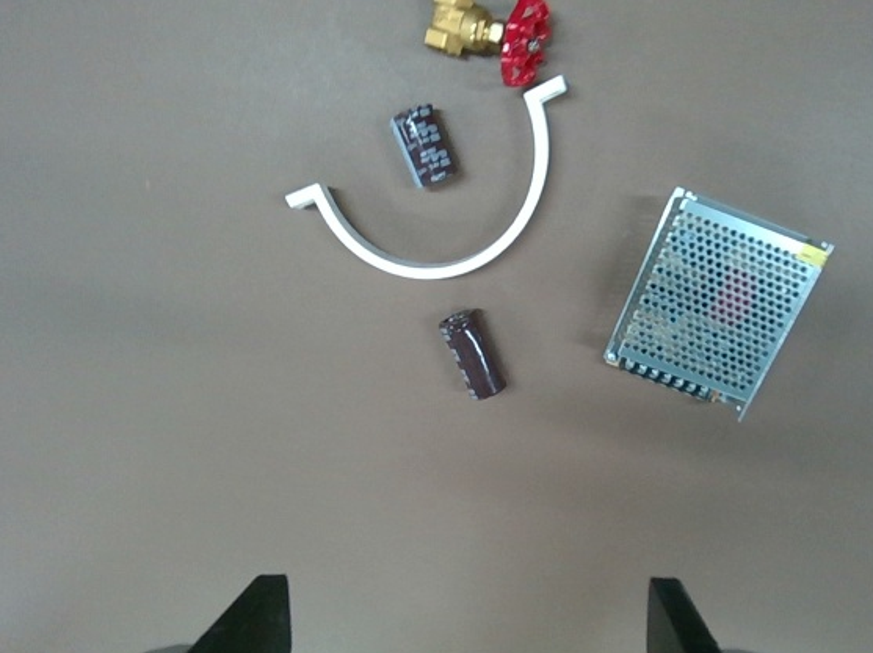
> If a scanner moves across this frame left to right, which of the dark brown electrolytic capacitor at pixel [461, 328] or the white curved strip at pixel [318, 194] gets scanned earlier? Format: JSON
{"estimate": "the white curved strip"}
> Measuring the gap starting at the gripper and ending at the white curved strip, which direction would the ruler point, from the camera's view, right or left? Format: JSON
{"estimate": "left"}
